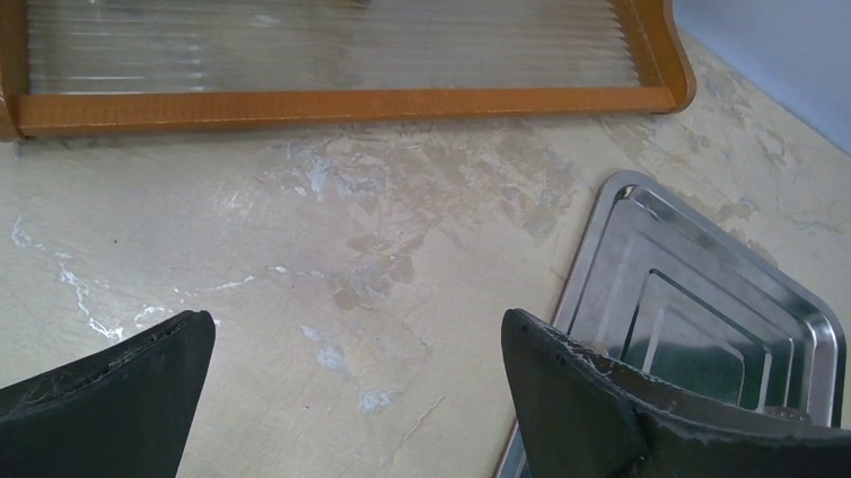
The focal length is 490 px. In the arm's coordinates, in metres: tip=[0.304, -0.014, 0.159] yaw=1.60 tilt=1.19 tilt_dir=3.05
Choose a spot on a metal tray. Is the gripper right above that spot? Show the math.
Metal tray: at (676, 299)
Spot straight below the gripper: (286, 359)
Error right in the picture ≈ 0.299 m
Error up in the picture ≈ 0.055 m
Picture right, in the arm's axes = (cos(yaw), sin(yaw)) = (cos(1.60), sin(1.60)) = (-0.029, 1.000)
Picture up, in the arm's axes = (-sin(yaw), cos(yaw)) = (-1.000, -0.029)
Move = error right × picture right + error up × picture up = 0.299 × (-0.029, 1.000) + 0.055 × (-1.000, -0.029) = (-0.064, 0.297) m
New position = tip + move = (0.304, -0.014) + (-0.064, 0.297) = (0.240, 0.283) m
Distance to move = √((-0.064)² + 0.297²) = 0.304 m
Lined up (within 0.02 m)? 0.304 ≥ 0.02, so no
